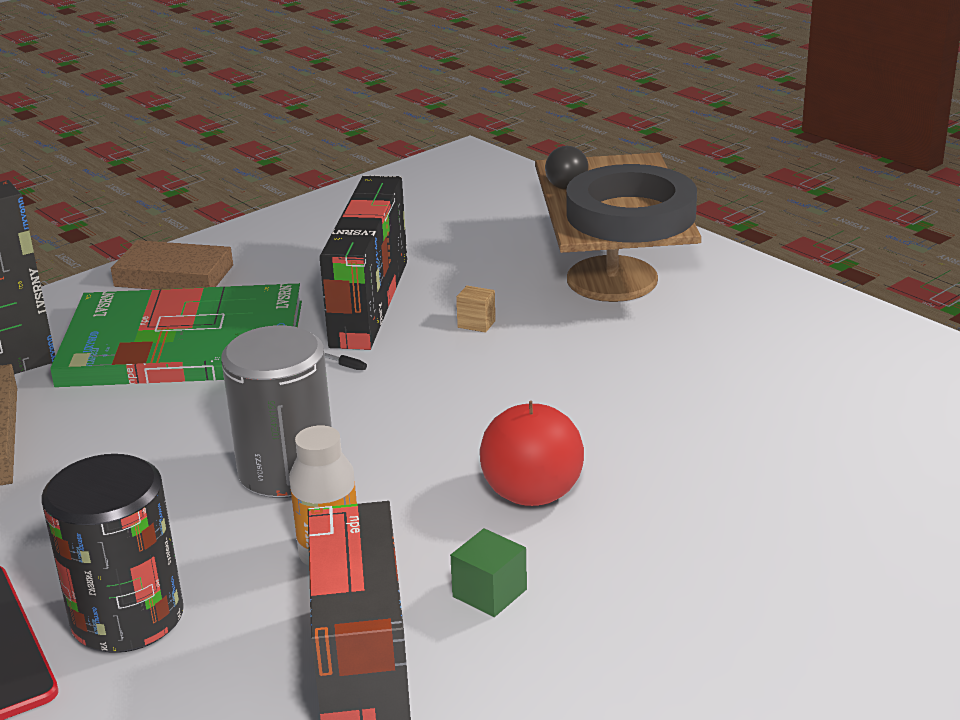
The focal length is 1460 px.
Question: So how far away from us is the ball at (565, 165) in this picture? Use m. Tell me briefly.
Answer: About 1.31 meters.

Question: I need the actual distance from point (255, 332) to the ball at (565, 165), not the on-screen one. Use m. Tell me briefly.
Answer: That's roughly 0.37 meters.

Question: What depth would a depth sensor at the camera report for the book at (165, 332)? Use m. Tell me briefly.
Answer: Estimated at 1.27 meters.

Question: From the camera's point of view, is point (879, 391) or point (803, 172) farther away? Tell me briefly.
Answer: Point (803, 172), I'd say.

Question: distance from camera to point (255, 332)? Use m. Tell me briefly.
Answer: Looks like 1.07 meters.

Question: Find the distance between the box at (364, 262) and the book at (165, 332). Use m. Tell me briefly.
Answer: About 0.19 meters.

